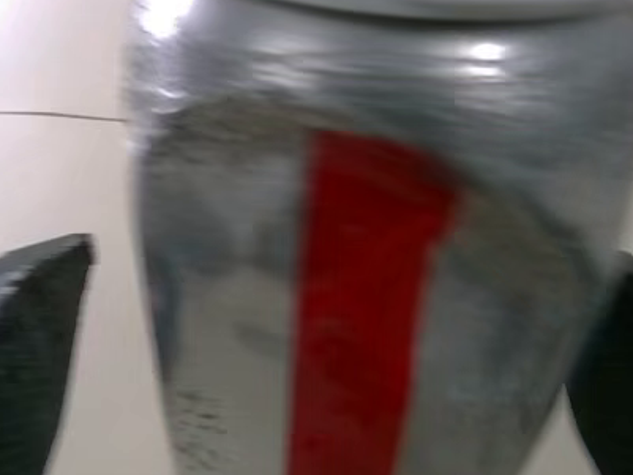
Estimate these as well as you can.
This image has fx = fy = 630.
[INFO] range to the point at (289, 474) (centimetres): 7.6
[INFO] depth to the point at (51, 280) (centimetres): 7.5
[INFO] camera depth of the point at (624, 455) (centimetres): 7.9
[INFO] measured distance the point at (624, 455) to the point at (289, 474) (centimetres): 4.0
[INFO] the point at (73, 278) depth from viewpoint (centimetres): 8.2
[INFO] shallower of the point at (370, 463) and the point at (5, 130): point at (370, 463)
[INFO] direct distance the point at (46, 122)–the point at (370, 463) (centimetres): 20.8
